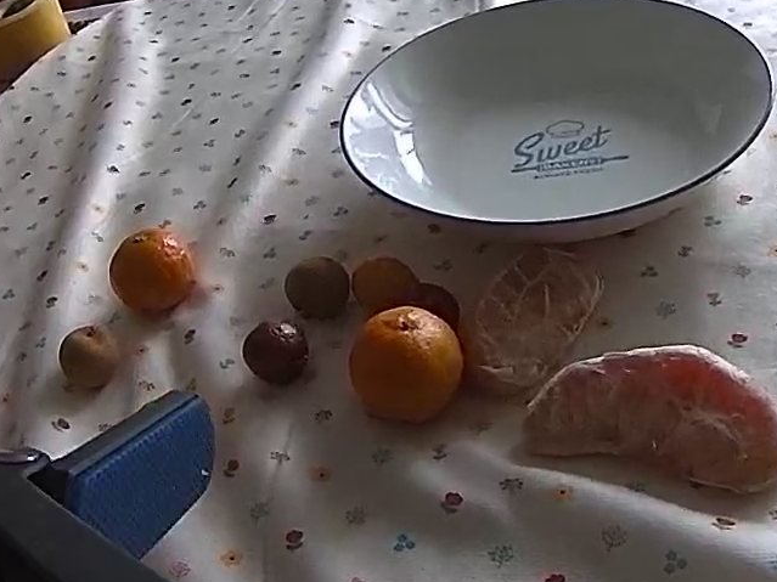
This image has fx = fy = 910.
I want to know how far the white bowl at pixel [566, 119] is from the camera. In meters, please.
=> 0.443 metres.
Determine whether the orange fruit at pixel [403, 366] is narrower than 0.07 metres.
=> Yes.
Next: the yellow tape roll at pixel [18, 30] or the peeled pomelo segment at pixel [673, 410], which is closer to the camera?
=> The peeled pomelo segment.
